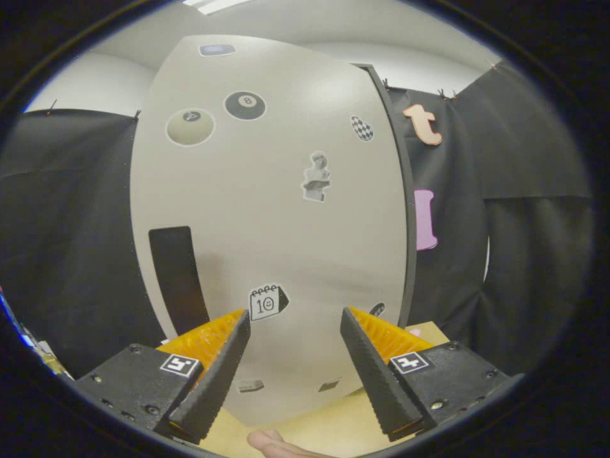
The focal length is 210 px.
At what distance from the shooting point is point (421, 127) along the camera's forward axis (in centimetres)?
74.3

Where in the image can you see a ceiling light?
(211, 5)

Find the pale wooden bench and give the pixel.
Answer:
[319,426]

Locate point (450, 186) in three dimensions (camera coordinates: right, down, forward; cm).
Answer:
(69.8, -23.3, 76.4)

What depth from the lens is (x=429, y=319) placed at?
854 millimetres

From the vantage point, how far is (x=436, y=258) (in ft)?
2.687

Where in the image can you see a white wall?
(91,86)

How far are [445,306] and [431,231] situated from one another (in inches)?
19.63

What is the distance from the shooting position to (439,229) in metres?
0.802

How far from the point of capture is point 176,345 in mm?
78

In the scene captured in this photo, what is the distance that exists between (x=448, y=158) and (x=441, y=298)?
79.6 cm

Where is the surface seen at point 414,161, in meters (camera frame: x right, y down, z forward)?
(0.501, -0.348, 0.779)

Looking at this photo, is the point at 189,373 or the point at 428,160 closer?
the point at 189,373

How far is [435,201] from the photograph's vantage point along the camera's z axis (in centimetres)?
78.8

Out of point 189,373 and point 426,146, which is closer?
point 189,373

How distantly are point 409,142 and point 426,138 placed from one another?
0.103 m

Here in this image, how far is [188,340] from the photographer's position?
8.7 cm

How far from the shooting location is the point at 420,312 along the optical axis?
0.858 metres
